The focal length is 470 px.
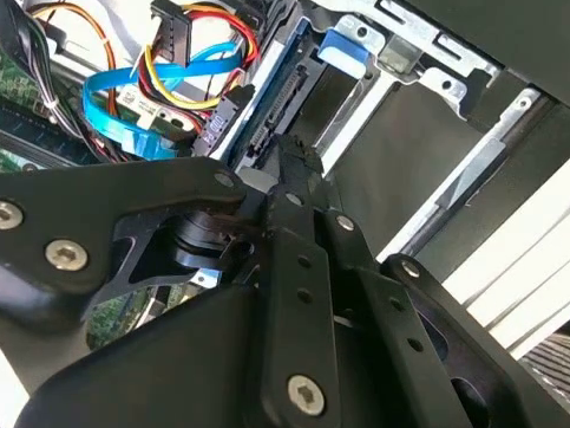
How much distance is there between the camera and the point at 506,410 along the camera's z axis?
0.303 feet

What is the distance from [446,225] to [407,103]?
0.127 m

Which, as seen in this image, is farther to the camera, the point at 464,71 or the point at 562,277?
the point at 562,277

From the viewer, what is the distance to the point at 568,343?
734 mm

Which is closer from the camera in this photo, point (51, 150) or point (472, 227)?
point (472, 227)

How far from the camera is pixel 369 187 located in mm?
283

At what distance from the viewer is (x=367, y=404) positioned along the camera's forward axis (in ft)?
0.255

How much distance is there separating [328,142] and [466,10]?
67mm

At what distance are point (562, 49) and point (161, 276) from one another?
135 millimetres

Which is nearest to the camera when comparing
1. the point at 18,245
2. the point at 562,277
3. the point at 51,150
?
the point at 18,245

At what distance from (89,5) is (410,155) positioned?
0.222 meters

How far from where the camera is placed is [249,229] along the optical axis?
11.0cm

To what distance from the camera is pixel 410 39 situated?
14.6cm

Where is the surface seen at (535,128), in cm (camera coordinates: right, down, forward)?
(8.3, -2.9, 15.9)

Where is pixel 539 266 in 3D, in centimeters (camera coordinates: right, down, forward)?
(22.6, 4.6, 42.8)

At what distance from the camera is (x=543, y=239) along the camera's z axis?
0.411 m

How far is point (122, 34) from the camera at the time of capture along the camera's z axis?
302 millimetres

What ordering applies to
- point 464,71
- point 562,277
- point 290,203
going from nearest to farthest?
point 290,203
point 464,71
point 562,277

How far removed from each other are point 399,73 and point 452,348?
102 millimetres

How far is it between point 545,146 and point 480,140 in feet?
0.067

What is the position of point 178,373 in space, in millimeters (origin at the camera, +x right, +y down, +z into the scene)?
(-15, 22, 66)

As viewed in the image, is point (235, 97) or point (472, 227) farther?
point (472, 227)

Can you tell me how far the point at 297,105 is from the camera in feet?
0.569
